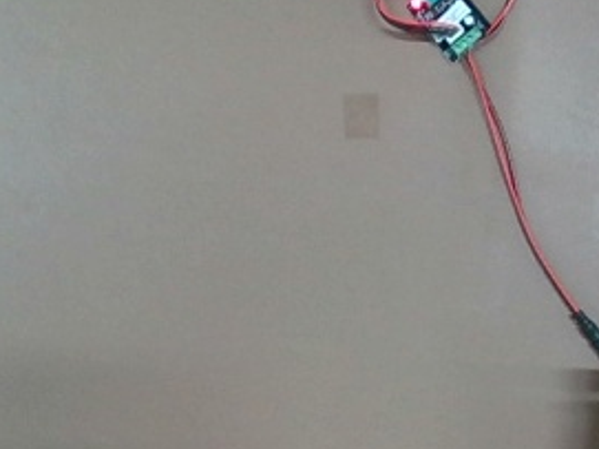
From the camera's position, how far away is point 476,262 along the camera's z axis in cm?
58.4

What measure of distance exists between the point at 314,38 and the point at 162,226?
16.4 cm

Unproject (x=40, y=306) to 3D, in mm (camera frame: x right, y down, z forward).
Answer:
(-178, 58, 608)

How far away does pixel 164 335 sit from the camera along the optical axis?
0.600 meters

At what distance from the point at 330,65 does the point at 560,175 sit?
173 mm

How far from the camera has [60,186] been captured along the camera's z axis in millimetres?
609

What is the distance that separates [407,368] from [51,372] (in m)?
0.248

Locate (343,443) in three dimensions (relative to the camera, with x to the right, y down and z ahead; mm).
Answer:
(31, 154, 588)

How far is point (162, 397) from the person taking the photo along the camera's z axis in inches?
23.58

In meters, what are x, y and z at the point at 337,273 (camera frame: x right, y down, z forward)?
(0.027, 0.034, 0.592)

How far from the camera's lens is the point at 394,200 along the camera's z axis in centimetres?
59.0

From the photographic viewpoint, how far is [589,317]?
57.6 centimetres

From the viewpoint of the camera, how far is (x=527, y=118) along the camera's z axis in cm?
58.4

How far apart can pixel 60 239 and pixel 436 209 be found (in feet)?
0.850

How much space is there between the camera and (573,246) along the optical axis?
579mm

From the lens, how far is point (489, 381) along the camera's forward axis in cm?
58.1

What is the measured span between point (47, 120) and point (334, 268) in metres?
0.220

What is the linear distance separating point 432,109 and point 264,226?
0.457 feet
